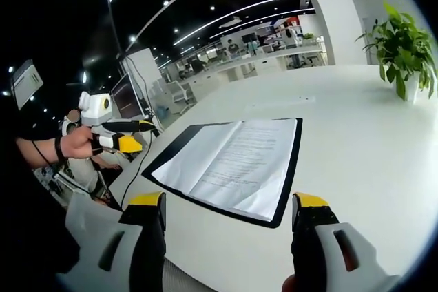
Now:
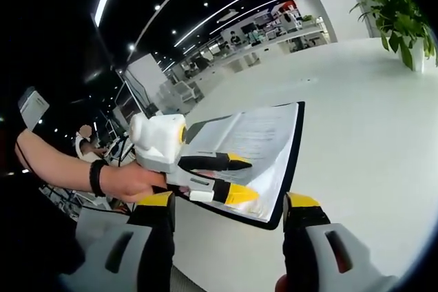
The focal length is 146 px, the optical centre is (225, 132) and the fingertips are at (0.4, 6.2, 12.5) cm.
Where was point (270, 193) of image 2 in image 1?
[271, 196]
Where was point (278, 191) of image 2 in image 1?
[279, 195]
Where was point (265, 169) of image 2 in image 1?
[267, 174]
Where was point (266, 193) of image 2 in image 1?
[268, 196]
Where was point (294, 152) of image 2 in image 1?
[293, 162]
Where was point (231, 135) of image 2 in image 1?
[232, 141]
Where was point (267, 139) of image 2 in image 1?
[268, 148]
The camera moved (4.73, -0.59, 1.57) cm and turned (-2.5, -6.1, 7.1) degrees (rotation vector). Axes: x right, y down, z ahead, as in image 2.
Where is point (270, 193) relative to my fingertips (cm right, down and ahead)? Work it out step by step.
Same point in image 1: (271, 196)
Lens distortion: too large to triangulate
Estimated depth: about 19.7 cm
Right of the camera: about 6.6 cm
Down from the camera: about 9.2 cm
From the fingertips = (right, down, depth) - fingertips = (6.6, 9.2, 19.7) - (0.4, 6.2, 12.5) = (6.2, 3.0, 7.2) cm
Is that point where the fingertips would close? no
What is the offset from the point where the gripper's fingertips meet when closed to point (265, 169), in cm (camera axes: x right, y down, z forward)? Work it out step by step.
Same point in image 1: (267, 174)
Lens distortion: small
Without the rotation = (267, 174) rotated by (2.5, 6.1, -7.1) degrees = (289, 162)
Disparity in x = 289 - 265 = 24 px
Pixels from centre = 289 - 225 = 64 px
Depth = (focal length * move right - pixels from centre * move ahead) / disparity = (146 * 4.73 - 64 * 1.57) / 24 = (690.58 - 100.48) / 24 = 590.1 / 24 = 24.6 cm
Right of the camera: about 7.0 cm
Down from the camera: about 6.5 cm
From the fingertips = (right, down, depth) - fingertips = (7.0, 6.5, 24.6) - (0.4, 6.2, 12.5) = (6.6, 0.3, 12.1) cm
Is that point where the fingertips would close? no
